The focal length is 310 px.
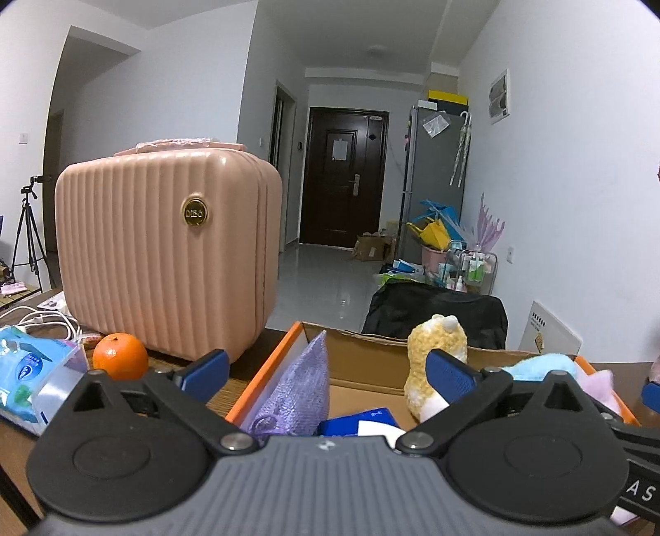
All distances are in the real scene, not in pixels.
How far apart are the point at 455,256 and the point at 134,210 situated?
1946 mm

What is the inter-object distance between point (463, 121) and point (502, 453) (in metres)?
3.044

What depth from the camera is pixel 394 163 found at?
168.80 inches

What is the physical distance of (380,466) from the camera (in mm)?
52

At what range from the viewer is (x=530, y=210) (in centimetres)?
131.3

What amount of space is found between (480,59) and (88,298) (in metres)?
3.014

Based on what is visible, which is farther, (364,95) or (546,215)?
(364,95)

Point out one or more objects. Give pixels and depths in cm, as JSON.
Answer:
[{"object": "cardboard box", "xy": [371, 363], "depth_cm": 31.4}]

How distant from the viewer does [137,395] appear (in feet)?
0.256

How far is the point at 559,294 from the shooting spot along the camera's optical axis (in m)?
1.003

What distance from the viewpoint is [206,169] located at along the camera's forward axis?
0.829ft

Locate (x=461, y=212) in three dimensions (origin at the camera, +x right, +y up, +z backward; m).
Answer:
(1.228, 0.581, -2.621)

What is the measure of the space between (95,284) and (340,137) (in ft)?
14.886

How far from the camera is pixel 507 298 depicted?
150.2 cm

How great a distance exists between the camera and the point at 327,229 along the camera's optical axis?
186.88 inches

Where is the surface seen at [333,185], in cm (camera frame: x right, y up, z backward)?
(7.6, 136.4, -453.7)

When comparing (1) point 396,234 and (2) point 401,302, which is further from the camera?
(1) point 396,234

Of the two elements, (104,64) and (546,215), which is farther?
(104,64)
